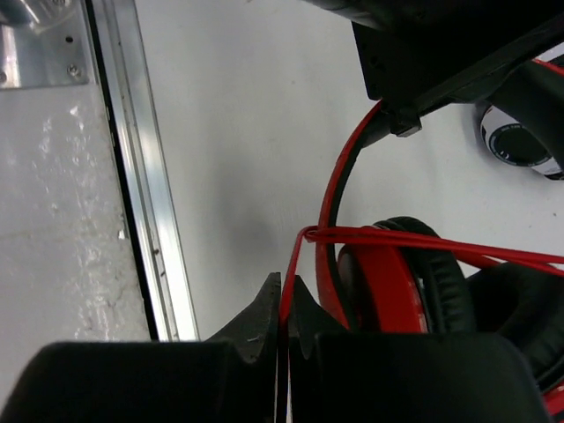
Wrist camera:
A string stretched from the surface at (28, 126) to the surface at (50, 37) would measure 3.2 inches.
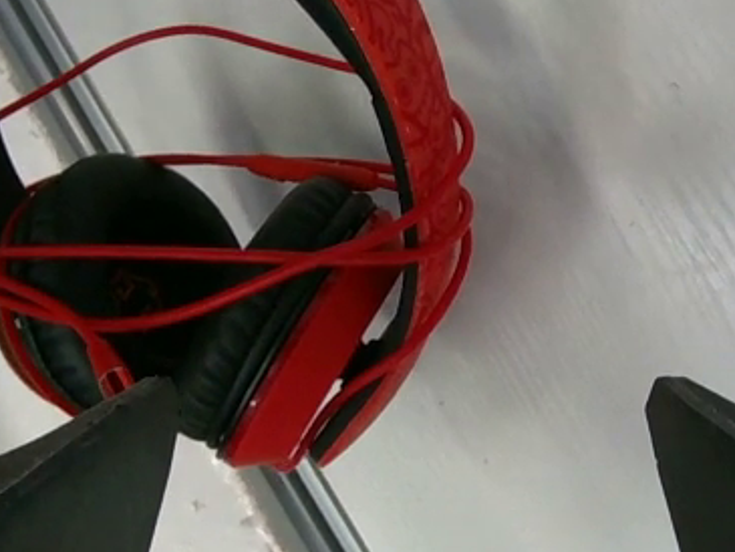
A string stretched from the surface at (733, 75) to the surface at (403, 411) would measure 6.8 inches.
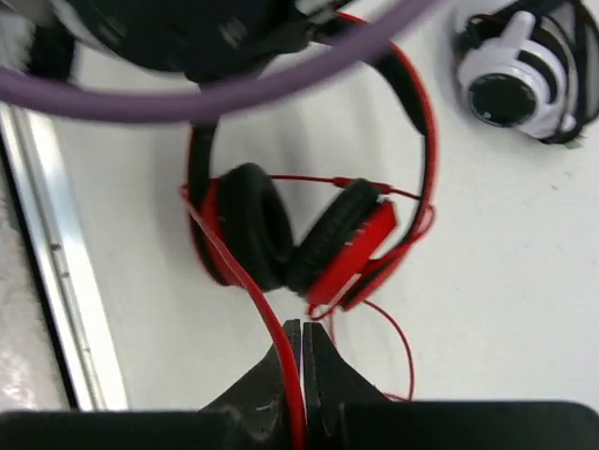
A string stretched from the surface at (546, 26) to the surface at (391, 297) would measure 12.1 inches.
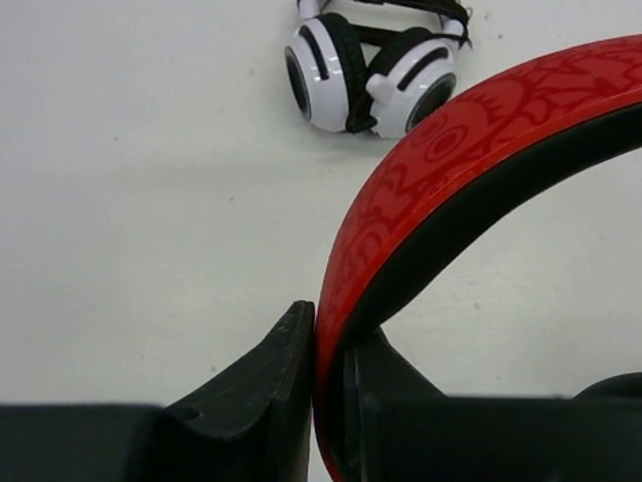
A string stretched from the surface at (105, 344) to the surface at (402, 208) would measure 16.7 inches.
